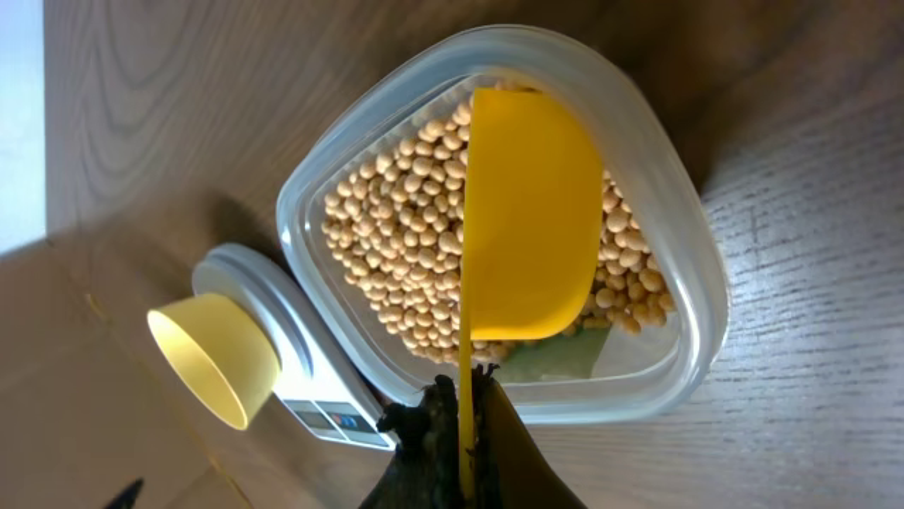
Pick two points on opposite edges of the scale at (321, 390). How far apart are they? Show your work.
Physical span ~ 22.1 cm
Edge pixels: (215, 249), (372, 448)
Apparent span = sqrt((372 - 215)**2 + (448 - 249)**2) = 253 px
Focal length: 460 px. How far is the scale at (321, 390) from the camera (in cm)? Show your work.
Depth = focal length * physical span / apparent span = 460 * 22.1 / 253 = 40.2 cm
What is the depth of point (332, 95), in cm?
24.5
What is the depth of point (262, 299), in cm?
34.8
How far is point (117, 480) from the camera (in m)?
0.918
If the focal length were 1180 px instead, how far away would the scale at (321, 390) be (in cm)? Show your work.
Depth = focal length * physical span / apparent span = 1180 * 22.1 / 253 = 103.1 cm
